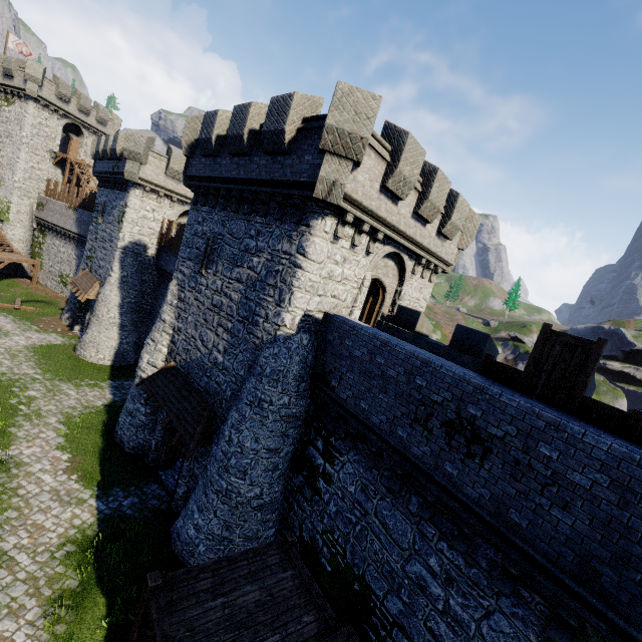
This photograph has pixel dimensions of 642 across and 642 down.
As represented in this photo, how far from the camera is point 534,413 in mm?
6387

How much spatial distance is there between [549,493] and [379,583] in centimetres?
572

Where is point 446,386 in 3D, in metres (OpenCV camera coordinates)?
(3.08, 1.61, 7.86)

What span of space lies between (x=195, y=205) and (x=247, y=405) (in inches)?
430

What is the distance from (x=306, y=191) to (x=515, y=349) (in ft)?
205

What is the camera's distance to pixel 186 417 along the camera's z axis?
13320 mm

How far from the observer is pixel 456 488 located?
7.30 m

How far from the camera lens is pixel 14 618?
8.90 m

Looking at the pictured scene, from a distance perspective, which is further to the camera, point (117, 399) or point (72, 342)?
point (72, 342)

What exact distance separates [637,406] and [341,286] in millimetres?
73997

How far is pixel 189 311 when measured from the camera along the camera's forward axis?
615 inches

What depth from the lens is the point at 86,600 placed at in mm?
9625

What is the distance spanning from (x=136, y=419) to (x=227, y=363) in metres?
7.81

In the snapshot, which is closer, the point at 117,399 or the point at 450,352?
the point at 450,352

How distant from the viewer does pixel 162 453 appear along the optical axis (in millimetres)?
15891

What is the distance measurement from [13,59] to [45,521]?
155ft

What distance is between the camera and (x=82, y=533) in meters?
11.9

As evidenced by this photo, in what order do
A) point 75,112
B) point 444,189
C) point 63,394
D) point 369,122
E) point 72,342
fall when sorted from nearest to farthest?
1. point 369,122
2. point 444,189
3. point 63,394
4. point 72,342
5. point 75,112

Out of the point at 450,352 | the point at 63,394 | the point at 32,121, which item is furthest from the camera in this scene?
the point at 32,121

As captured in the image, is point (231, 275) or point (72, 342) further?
point (72, 342)

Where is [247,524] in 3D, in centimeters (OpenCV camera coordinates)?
(-259, 713, 1127)

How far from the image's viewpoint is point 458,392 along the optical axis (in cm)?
761

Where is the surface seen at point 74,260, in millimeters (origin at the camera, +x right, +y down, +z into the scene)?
(-27307, -6729, 35594)
